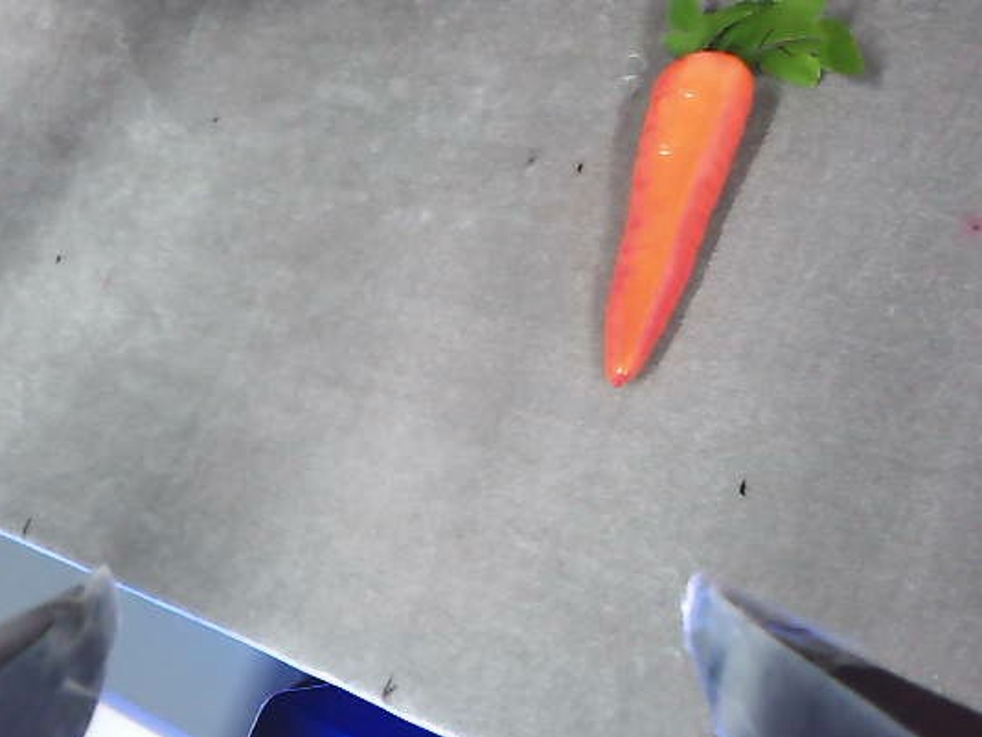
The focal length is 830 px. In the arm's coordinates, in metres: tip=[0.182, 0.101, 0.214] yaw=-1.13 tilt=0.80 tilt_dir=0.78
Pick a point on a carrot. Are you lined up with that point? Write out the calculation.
Carrot: at (780, 37)
Going straight down, the gripper lands at: (575, 695)
Gap right in the picture ≈ 0.106 m
Gap up in the picture ≈ 0.254 m
Picture right, in the arm's axes = (cos(yaw), sin(yaw)) = (cos(-1.13), sin(-1.13)) = (0.427, -0.904)
Picture up, in the arm's axes = (-sin(yaw), cos(yaw)) = (0.904, 0.427)
Move = gap right × picture right + gap up × picture up = 0.106 × (0.427, -0.904) + 0.254 × (0.904, 0.427) = (0.275, 0.013) m
Goal = tip + move = (0.182, 0.101) + (0.275, 0.013) = (0.457, 0.114) m
Distance to move = √(0.275² + 0.013²) = 0.275 m
Lined up (within 0.02 m)? 0.275 ≥ 0.02, so no
